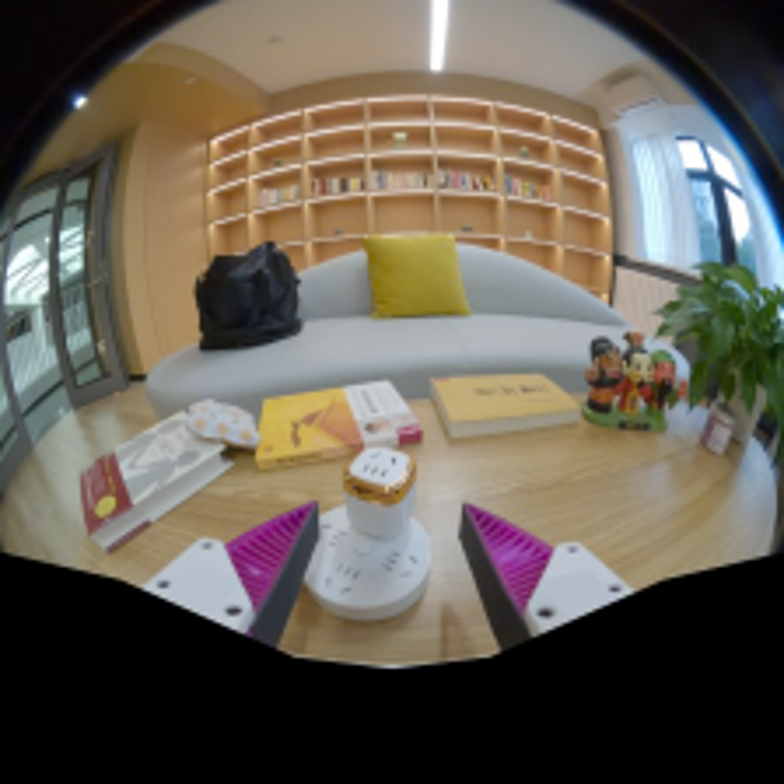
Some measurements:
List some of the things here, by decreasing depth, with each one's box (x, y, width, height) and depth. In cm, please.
wooden bookshelf: [206, 94, 406, 207], 199.6 cm
gray sofa: [147, 245, 483, 171], 123.0 cm
yellow pillow: [364, 234, 105, 84], 114.3 cm
black bag: [196, 242, 105, 108], 83.4 cm
yellow book: [430, 374, 151, 64], 39.8 cm
yellow book: [256, 382, 168, 87], 37.9 cm
cartoon figurine: [584, 336, 39, 77], 35.5 cm
cartoon figurine: [616, 332, 38, 81], 33.9 cm

